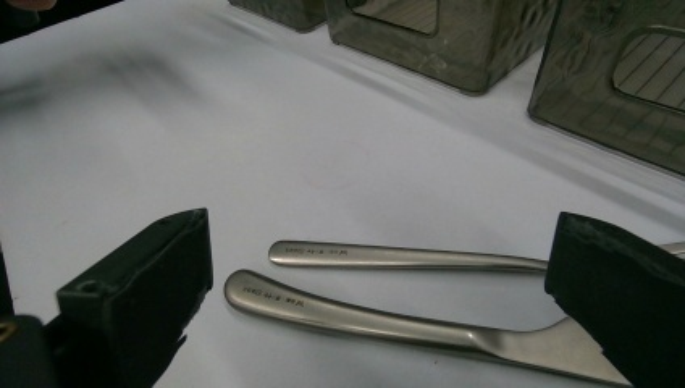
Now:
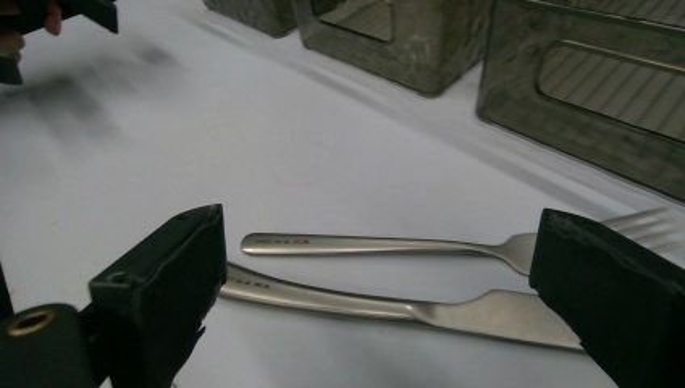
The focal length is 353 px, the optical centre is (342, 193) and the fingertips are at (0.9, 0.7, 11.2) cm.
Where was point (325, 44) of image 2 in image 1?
[356, 39]
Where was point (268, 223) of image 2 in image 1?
[299, 230]
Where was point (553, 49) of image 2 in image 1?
[638, 36]
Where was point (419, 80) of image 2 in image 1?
[462, 76]
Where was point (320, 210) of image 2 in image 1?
[357, 217]
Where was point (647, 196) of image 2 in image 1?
out of view
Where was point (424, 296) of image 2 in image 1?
[485, 321]
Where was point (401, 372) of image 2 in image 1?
out of view
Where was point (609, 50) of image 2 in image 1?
out of view
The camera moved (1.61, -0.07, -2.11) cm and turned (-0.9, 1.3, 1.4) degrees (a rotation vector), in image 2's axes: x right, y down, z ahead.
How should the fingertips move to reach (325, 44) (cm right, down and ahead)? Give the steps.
Same point in image 1: (356, 39)
Lens distortion: small
With the camera's turn undone = (356, 39) rotated by (0.9, -1.3, -1.4) degrees = (344, 32)
Shift in x = 344 - 325 = 19 px
Pixels from centre = 344 - 342 = 2 px
Depth = (focal length * move right - pixels from centre * move ahead) / shift = (353 * 1.61 - 2 * (-2.11)) / 19 = (568.33 - (-4.22)) / 19 = 572.55 / 19 = 30.1 cm
Right of the camera = (x - centre x) * depth / focal length = (325 - 342) * 30.1 / 353 = -1.4 cm
Down from the camera = (y - centre y) * depth / focal length = (44 - 193) * 30.1 / 353 = -12.7 cm
From the fingertips = (right, down, depth) - fingertips = (-1.4, -12.7, 30.1) - (0.9, 0.7, 11.2) = (-2.3, -13.4, 18.9) cm
If I closed now, would that point be between the fingertips? no
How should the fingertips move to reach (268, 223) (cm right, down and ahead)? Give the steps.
Same point in image 1: (299, 230)
Lens distortion: small
With the camera's turn undone = (299, 230) rotated by (0.9, -1.3, -1.4) degrees = (292, 226)
Shift in x = 292 - 268 = 24 px
Pixels from centre = 292 - 342 = -50 px
Depth = (focal length * move right - pixels from centre * move ahead) / shift = (353 * 1.61 - (-50) * (-2.11)) / 24 = (568.33 - 105.5) / 24 = 462.83 / 24 = 19.3 cm
Right of the camera = (x - centre x) * depth / focal length = (268 - 342) * 19.3 / 353 = -4.0 cm
Down from the camera = (y - centre y) * depth / focal length = (223 - 193) * 19.3 / 353 = 1.6 cm
From the fingertips = (right, down, depth) - fingertips = (-4.0, 1.6, 19.3) - (0.9, 0.7, 11.2) = (-4.9, 0.9, 8.1) cm
If I closed now, would that point be between the fingertips? no
